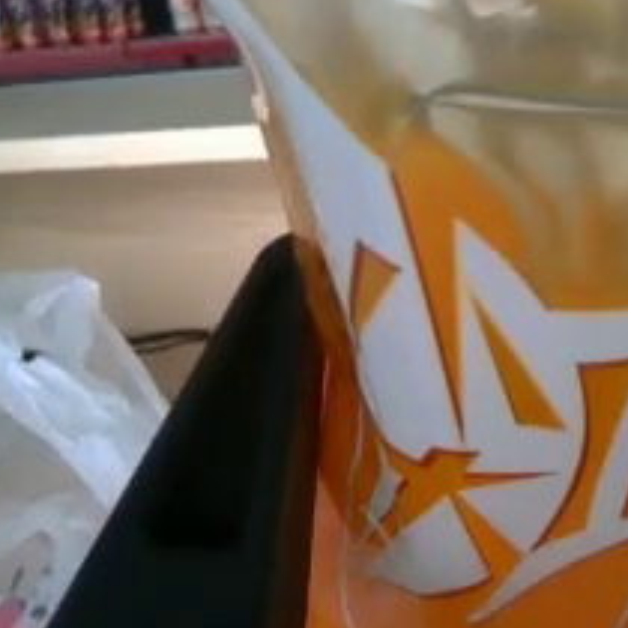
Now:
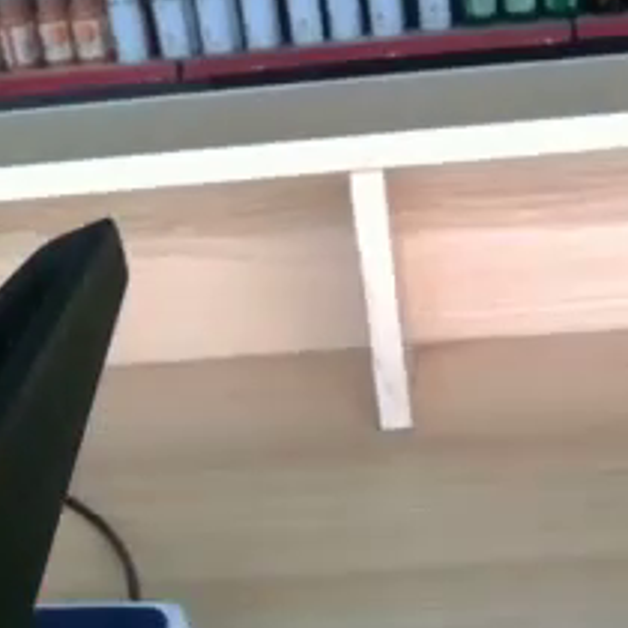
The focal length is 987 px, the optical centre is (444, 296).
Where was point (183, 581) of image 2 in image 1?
out of view
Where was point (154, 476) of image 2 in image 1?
hidden
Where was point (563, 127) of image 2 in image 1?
out of view
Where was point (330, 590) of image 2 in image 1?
out of view
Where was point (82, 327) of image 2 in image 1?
on the gripper
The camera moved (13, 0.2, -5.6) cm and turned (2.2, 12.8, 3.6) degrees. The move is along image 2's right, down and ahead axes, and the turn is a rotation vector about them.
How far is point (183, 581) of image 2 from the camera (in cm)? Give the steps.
In image 1: out of view, so can't triangulate
Depth ≈ 46.6 cm
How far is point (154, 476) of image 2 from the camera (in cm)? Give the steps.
In image 1: hidden, so can't triangulate
Depth ≈ 54.5 cm
